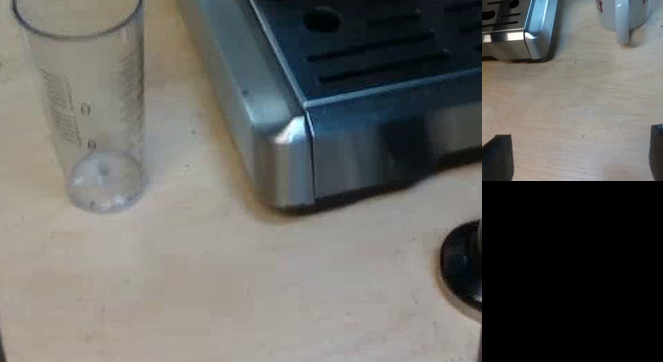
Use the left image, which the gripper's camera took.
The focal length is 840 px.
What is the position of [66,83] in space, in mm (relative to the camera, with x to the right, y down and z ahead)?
(-71, -40, 342)

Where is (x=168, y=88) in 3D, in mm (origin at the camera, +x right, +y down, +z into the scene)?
(-40, -51, 463)

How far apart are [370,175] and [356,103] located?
37 millimetres

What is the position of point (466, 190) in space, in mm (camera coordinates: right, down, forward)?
(110, 5, 421)

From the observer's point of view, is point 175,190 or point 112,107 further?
point 175,190

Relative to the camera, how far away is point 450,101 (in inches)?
15.18

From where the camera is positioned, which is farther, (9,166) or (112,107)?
(9,166)

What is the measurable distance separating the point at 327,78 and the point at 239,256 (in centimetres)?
9.2

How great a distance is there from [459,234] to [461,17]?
109 millimetres

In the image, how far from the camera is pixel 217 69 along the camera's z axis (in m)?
0.42

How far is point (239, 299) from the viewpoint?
1.242 feet

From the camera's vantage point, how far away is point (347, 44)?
40.4 centimetres

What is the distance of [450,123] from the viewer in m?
0.39

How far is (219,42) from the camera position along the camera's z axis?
0.41m

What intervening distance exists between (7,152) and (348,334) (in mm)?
195

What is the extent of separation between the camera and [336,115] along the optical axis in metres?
0.38

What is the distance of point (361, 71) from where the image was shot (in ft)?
1.29

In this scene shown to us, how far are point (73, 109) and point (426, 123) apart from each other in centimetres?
15.8

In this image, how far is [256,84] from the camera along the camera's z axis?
1.281 ft

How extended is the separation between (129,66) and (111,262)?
0.10 m
